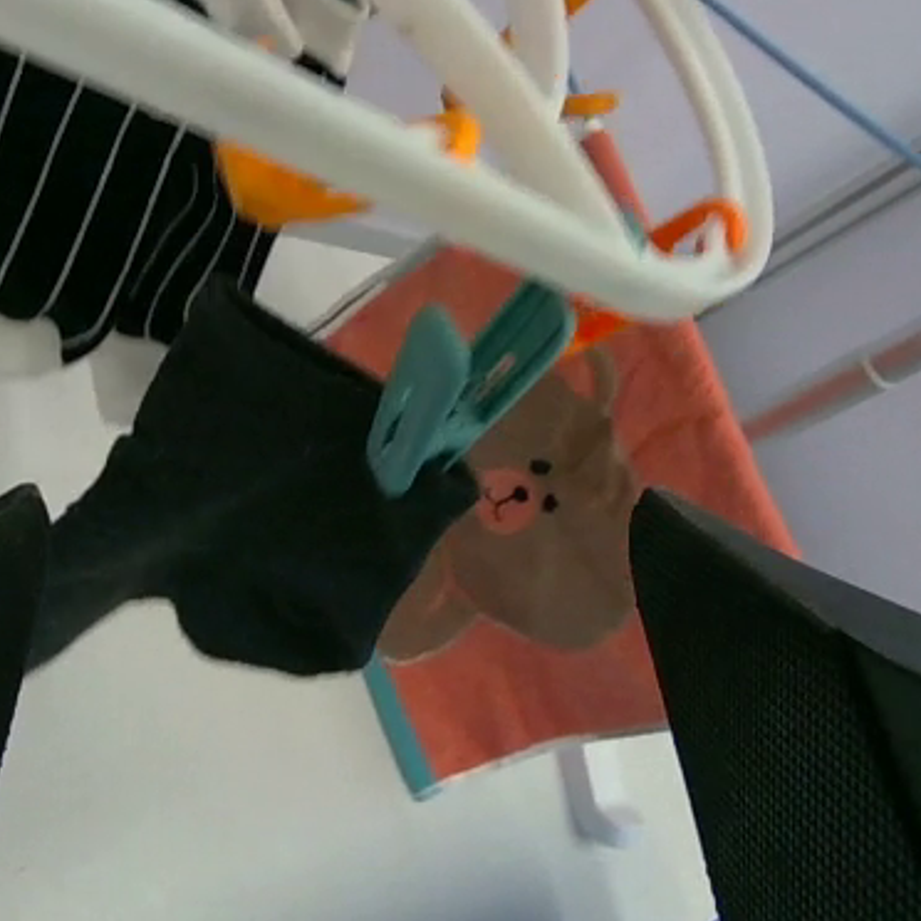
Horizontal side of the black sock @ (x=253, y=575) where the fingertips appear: right
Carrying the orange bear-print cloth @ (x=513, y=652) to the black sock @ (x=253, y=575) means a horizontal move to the left in the frame.
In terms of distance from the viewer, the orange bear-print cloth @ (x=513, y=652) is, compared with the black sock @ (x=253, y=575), farther.
